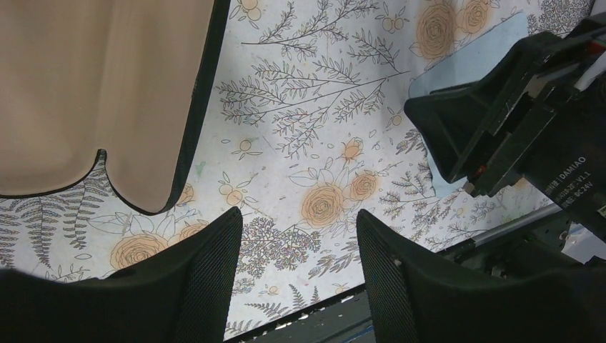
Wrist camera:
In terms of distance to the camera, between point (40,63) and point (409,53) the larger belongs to point (409,53).
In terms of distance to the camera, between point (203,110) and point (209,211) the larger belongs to point (209,211).
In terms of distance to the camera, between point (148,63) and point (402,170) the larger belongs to point (402,170).
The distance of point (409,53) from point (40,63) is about 24.2 cm.
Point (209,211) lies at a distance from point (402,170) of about 17.6 cm.
